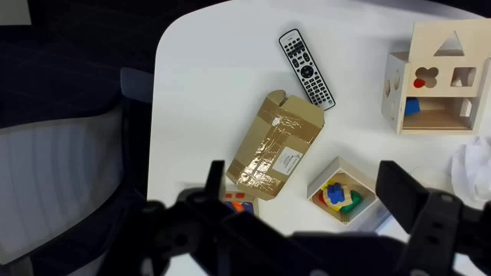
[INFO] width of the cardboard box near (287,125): 0.15 m.
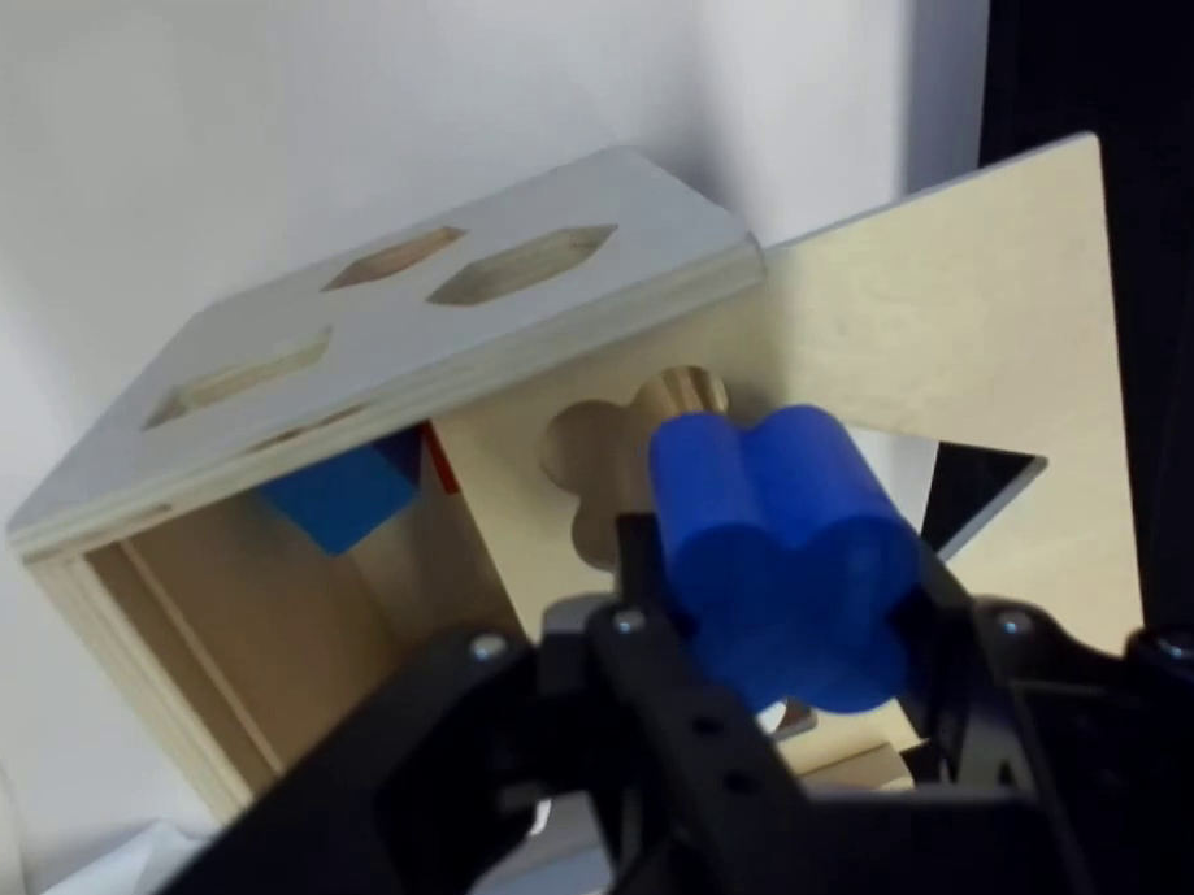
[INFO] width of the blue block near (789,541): 0.04 m.
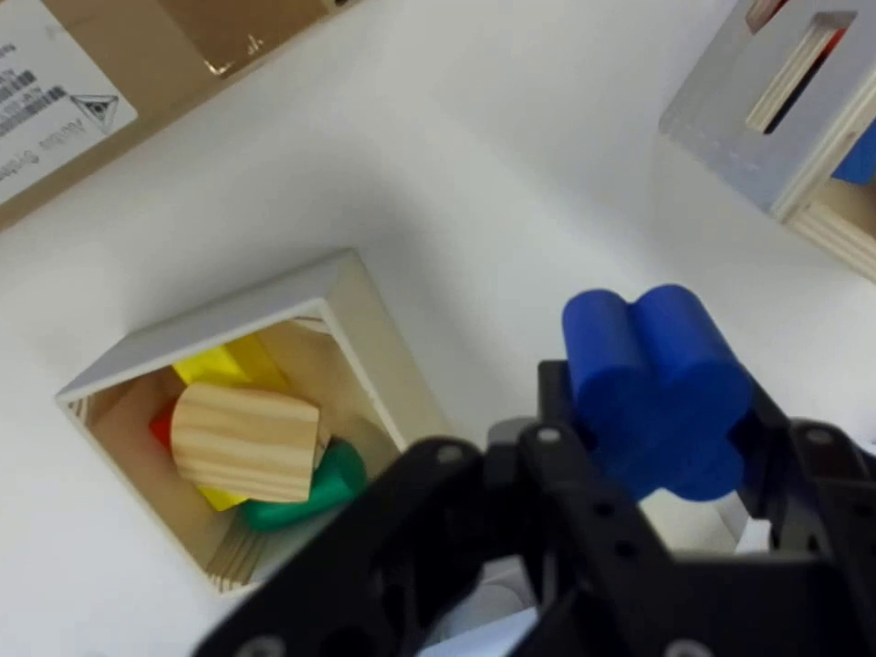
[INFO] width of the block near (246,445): 0.07 m.
